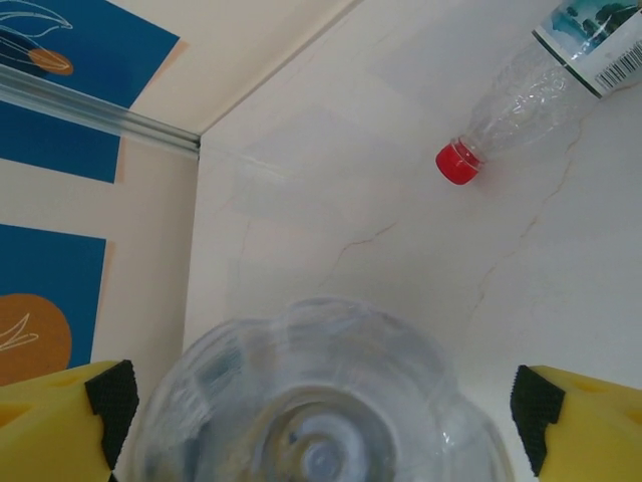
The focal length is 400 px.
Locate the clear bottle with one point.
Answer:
(321, 402)

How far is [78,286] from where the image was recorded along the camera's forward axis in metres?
0.67

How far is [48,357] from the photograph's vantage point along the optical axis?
2.037 ft

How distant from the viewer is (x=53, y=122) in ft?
2.27

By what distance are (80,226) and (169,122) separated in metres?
0.26

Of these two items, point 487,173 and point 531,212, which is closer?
point 531,212

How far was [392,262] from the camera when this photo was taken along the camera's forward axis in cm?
36.4

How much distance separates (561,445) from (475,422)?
0.756ft

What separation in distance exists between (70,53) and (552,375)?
742 mm

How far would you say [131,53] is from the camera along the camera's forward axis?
596 millimetres

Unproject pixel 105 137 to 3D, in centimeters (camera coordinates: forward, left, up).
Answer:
(74.6, 40.6, 19.8)

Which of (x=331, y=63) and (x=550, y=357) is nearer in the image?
(x=550, y=357)

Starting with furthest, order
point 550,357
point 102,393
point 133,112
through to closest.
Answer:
point 133,112
point 550,357
point 102,393

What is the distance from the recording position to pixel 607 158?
246mm

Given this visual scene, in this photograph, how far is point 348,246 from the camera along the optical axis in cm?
41.2

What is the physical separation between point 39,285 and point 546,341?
70.9cm

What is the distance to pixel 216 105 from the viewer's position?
2.375 feet

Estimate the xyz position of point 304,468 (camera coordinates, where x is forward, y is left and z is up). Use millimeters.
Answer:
(197, 7, -114)
